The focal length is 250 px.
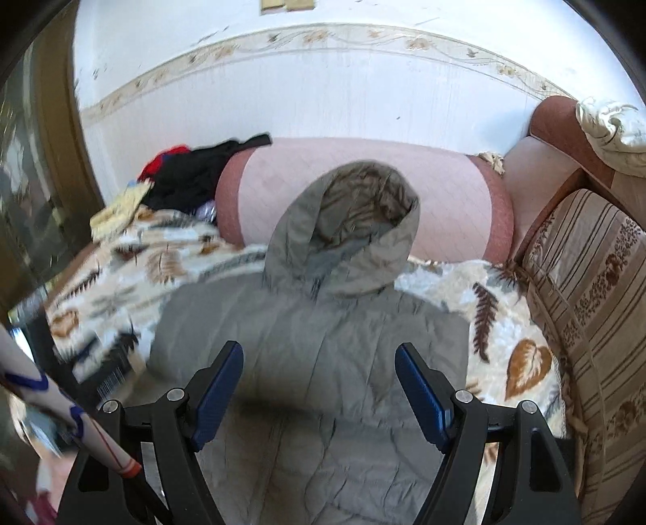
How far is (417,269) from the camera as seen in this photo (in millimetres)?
541

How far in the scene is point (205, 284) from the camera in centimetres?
39.6

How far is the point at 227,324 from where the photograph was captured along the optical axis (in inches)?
13.42

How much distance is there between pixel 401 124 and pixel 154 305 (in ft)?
2.696

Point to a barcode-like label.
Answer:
[115,378]

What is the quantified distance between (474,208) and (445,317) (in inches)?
12.48

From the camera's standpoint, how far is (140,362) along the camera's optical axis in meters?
0.350

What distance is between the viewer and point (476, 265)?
0.521m

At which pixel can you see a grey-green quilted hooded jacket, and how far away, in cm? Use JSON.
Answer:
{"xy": [315, 343], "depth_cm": 32.5}

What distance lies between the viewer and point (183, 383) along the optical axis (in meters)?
0.297

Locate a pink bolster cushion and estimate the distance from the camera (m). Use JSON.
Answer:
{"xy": [441, 185], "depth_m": 0.502}

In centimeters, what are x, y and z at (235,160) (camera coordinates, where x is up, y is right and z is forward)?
(32.7, -23.2, 60.4)

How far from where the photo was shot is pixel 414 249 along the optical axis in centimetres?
55.9

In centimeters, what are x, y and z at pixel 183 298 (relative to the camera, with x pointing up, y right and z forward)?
(-3.3, -23.2, 37.8)

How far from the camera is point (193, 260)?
1.838 feet

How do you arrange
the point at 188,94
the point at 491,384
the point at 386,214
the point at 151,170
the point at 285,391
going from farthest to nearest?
the point at 151,170 → the point at 188,94 → the point at 386,214 → the point at 491,384 → the point at 285,391

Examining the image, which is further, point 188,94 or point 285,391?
point 188,94

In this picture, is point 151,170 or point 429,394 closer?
point 429,394

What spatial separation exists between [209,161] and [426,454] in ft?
2.828

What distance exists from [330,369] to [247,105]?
0.796 meters
